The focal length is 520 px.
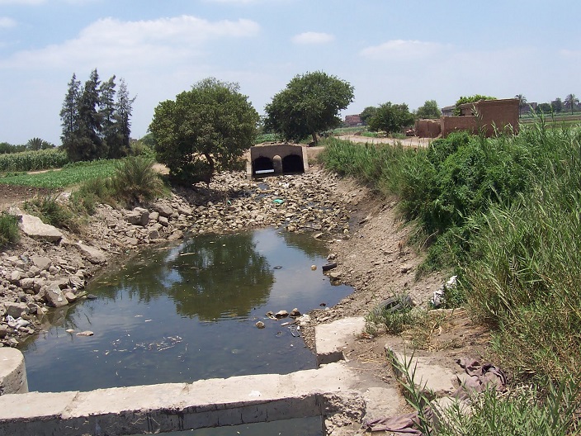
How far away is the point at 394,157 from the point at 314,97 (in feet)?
86.7

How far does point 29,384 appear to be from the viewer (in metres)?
8.08

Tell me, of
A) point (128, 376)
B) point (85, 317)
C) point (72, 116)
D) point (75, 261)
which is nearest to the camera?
point (128, 376)

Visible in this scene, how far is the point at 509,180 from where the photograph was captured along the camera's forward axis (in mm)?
8258

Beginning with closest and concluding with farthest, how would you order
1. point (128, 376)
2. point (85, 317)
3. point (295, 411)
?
1. point (295, 411)
2. point (128, 376)
3. point (85, 317)

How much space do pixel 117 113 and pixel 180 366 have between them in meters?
40.6

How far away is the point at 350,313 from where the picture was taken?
362 inches

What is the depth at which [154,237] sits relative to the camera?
1792cm

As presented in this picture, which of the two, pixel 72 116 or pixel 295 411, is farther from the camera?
pixel 72 116

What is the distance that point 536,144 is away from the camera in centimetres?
834

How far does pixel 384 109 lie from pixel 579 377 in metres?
40.9

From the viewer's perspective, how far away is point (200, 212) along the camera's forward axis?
22.0 m

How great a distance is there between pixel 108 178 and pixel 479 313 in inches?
698

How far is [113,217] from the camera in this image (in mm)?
17719

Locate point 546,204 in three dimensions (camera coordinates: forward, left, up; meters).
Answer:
(5.35, -2.64, 0.14)

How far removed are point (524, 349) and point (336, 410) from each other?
1.69 meters

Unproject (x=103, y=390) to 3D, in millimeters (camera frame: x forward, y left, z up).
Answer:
(5254, 1891, -1741)

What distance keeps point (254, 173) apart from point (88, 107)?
55.1 ft

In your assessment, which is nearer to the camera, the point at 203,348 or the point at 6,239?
the point at 203,348

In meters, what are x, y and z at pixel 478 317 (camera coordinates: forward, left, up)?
(5.11, -1.85, -0.98)

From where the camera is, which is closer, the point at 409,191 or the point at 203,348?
the point at 203,348

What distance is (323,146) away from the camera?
35625 millimetres

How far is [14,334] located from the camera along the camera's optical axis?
9992 millimetres
